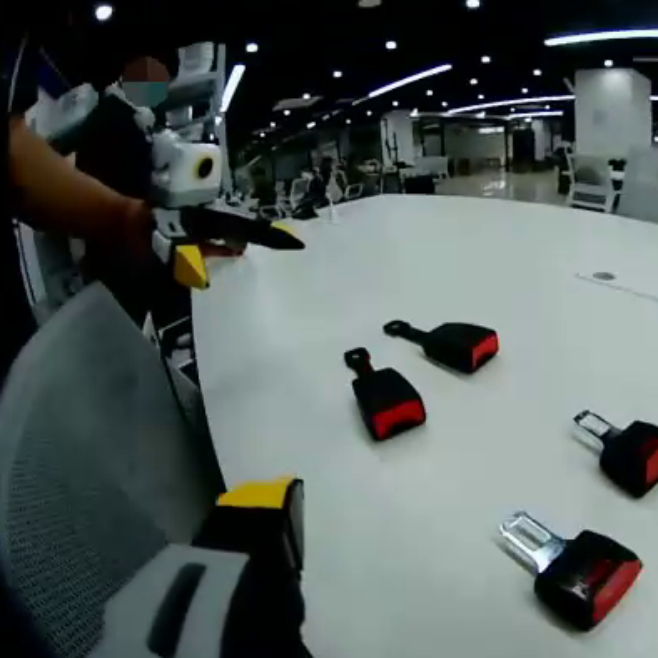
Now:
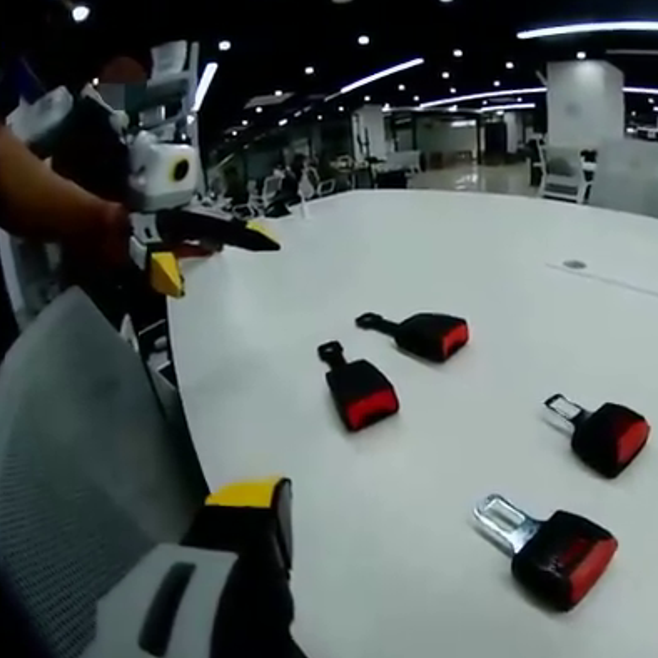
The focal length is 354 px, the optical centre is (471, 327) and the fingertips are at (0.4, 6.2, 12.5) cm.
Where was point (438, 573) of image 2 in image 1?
[460, 588]
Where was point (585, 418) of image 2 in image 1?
[614, 436]
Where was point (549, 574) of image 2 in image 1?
[572, 594]
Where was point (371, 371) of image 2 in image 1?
[398, 380]
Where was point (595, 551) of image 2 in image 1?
[619, 573]
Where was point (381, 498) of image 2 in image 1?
[405, 510]
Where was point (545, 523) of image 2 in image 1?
[571, 542]
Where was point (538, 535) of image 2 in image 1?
[563, 554]
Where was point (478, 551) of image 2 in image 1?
[502, 568]
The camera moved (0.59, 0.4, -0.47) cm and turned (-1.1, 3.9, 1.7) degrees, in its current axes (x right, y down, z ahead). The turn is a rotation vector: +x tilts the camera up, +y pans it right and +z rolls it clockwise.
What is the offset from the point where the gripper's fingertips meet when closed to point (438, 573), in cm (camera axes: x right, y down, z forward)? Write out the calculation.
Same point in image 1: (460, 588)
Lens distortion: too large to triangulate
Estimated depth ≈ 17.3 cm
Right of the camera ≈ -2.0 cm
Down from the camera ≈ 14.7 cm
From the fingertips = (right, down, depth) − fingertips = (-2.0, 14.7, 17.3) − (0.4, 6.2, 12.5) = (-2.4, 8.5, 4.8) cm
Would the fingertips close on that exact spot? no
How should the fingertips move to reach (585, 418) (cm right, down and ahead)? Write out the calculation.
Same point in image 1: (614, 436)
Lens distortion: too large to triangulate
Estimated depth ≈ 26.2 cm
Right of the camera ≈ 8.9 cm
Down from the camera ≈ 7.1 cm
From the fingertips = (right, down, depth) − fingertips = (8.9, 7.1, 26.2) − (0.4, 6.2, 12.5) = (8.5, 0.9, 13.7) cm
Would the fingertips close on that exact spot? no
